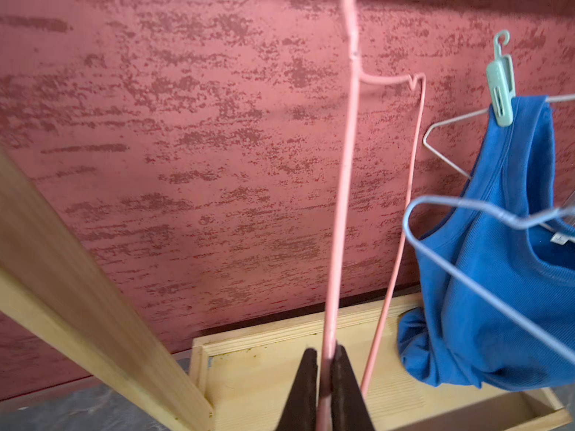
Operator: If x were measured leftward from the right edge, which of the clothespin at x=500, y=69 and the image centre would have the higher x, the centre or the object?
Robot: the centre
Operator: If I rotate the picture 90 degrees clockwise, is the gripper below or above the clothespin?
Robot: above
